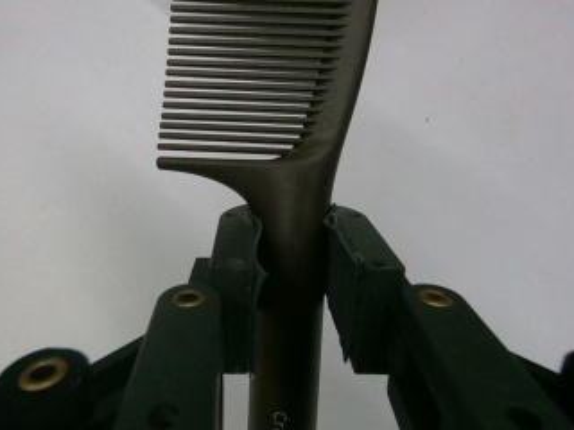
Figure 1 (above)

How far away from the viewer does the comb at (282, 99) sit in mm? 83
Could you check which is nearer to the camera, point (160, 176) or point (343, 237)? point (343, 237)
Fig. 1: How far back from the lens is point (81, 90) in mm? 237
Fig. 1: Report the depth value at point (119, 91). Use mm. 238
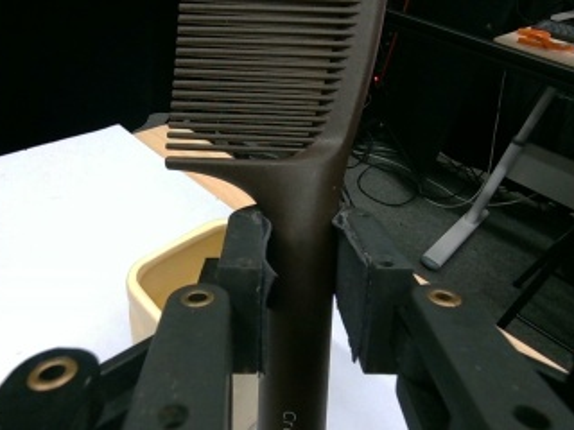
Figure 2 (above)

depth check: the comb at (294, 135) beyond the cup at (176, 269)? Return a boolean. False
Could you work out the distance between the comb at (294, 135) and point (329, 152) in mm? 9
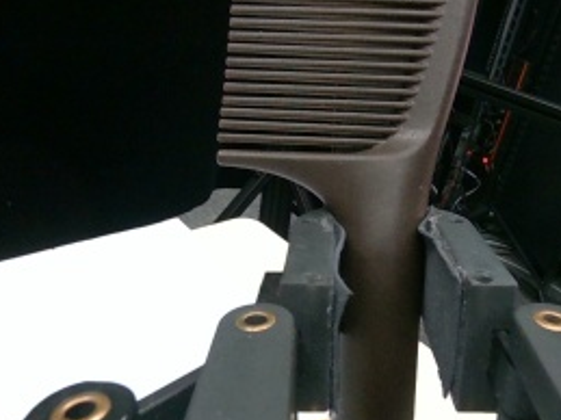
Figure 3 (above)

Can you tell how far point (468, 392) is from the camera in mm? 74
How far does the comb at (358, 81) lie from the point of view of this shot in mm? 91
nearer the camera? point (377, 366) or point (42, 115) point (377, 366)
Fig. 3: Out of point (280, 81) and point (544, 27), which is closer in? point (280, 81)
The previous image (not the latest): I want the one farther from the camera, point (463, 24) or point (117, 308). point (463, 24)
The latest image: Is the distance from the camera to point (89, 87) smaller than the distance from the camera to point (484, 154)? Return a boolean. True
